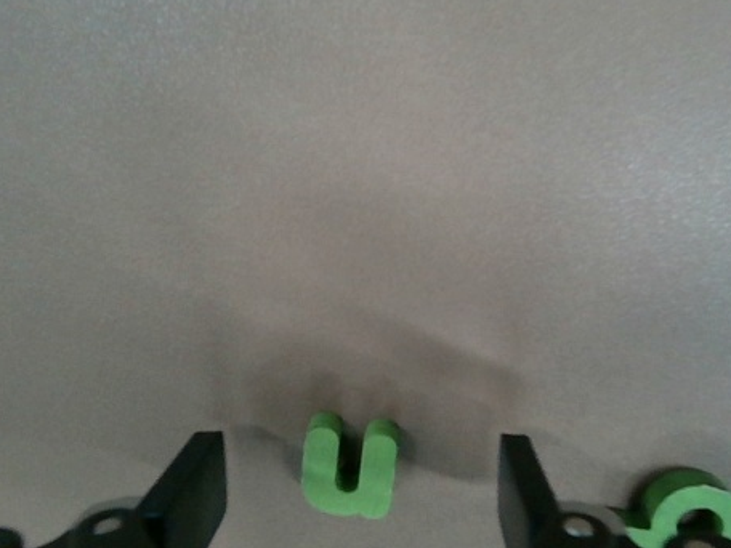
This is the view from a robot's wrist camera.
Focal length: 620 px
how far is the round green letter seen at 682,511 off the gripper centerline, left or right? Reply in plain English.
The sideways correction needed to align the end effector with the round green letter seen at 682,511 is 8.1 cm right.
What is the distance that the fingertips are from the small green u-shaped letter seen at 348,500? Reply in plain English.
The gap between the jaw tips and the small green u-shaped letter seen at 348,500 is about 1.1 cm.
